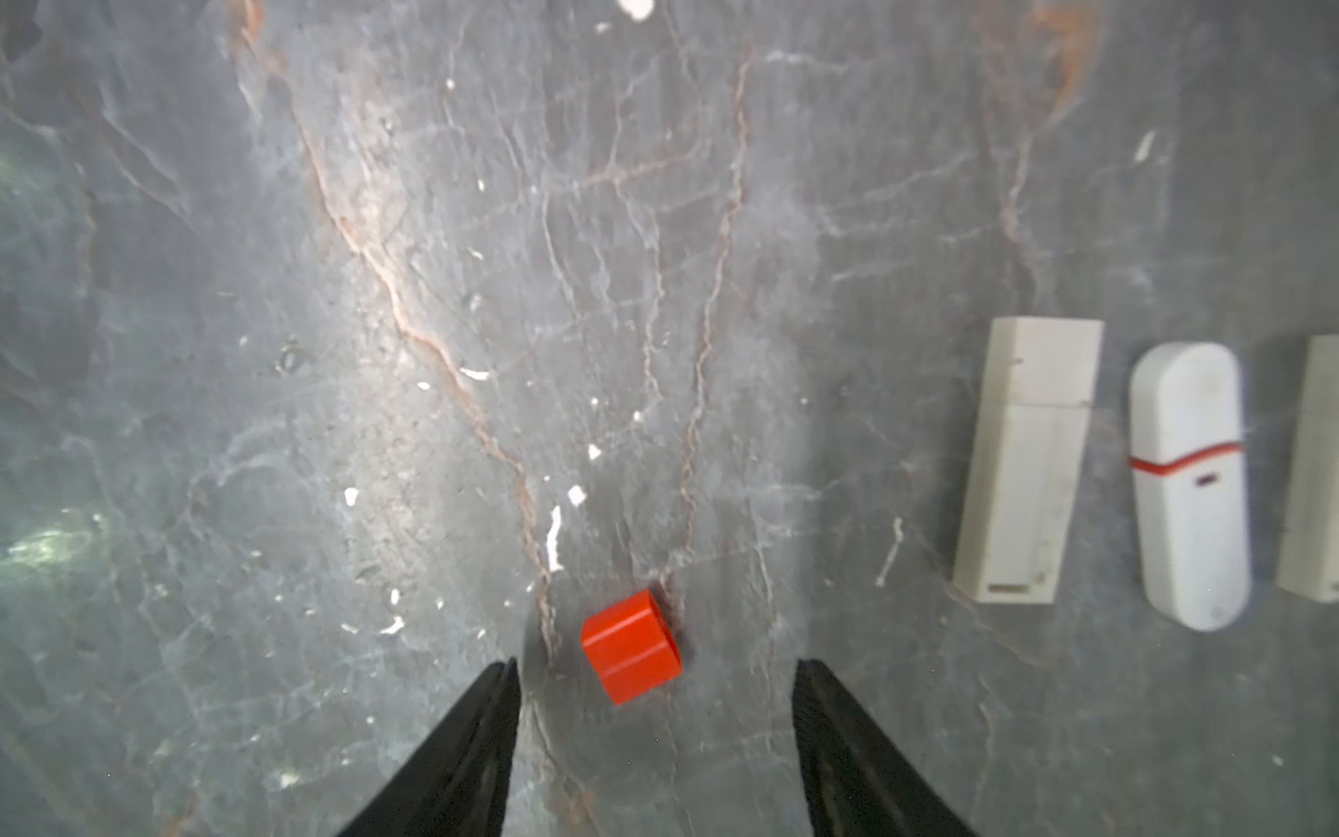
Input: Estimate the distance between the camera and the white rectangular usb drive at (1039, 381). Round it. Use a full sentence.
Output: Looking through the camera, the white rectangular usb drive at (1039, 381) is about 4 inches away.
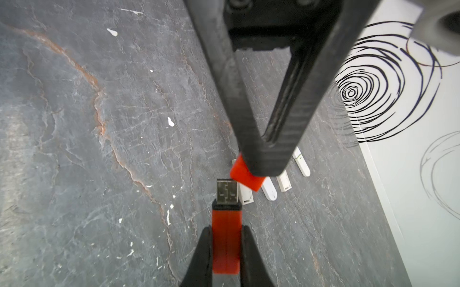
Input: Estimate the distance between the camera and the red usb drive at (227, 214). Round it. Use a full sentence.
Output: Looking through the camera, the red usb drive at (227, 214) is about 3 inches away.
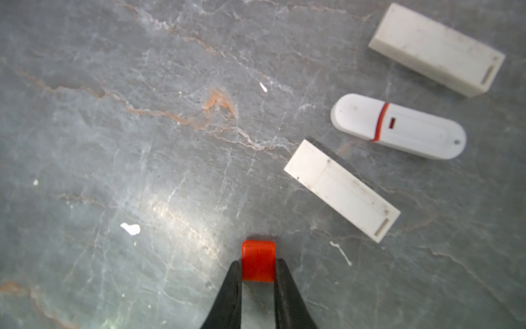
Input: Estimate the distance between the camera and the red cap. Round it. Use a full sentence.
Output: Looking through the camera, the red cap is about 4 inches away.
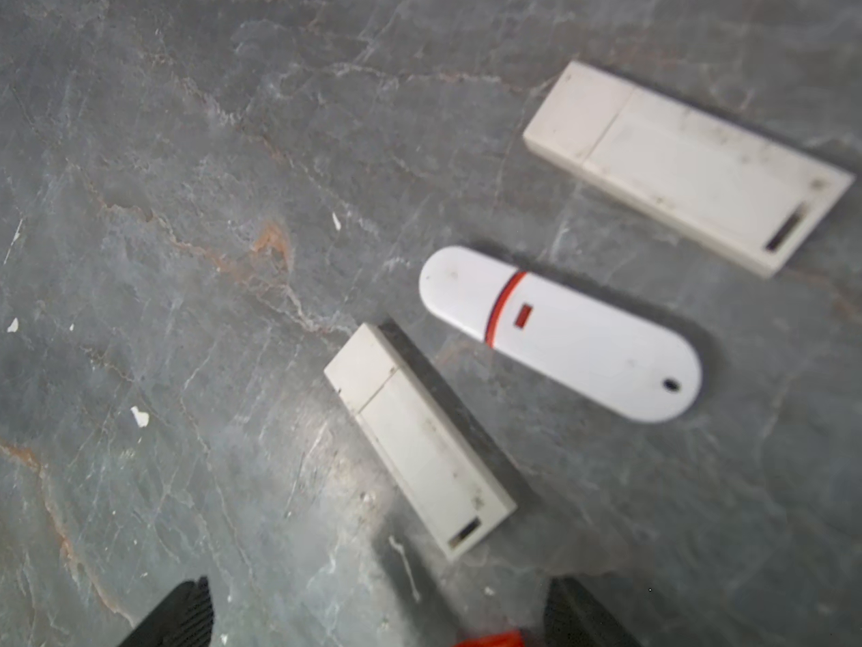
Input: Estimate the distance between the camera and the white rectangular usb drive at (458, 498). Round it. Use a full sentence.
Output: Looking through the camera, the white rectangular usb drive at (458, 498) is about 4 inches away.
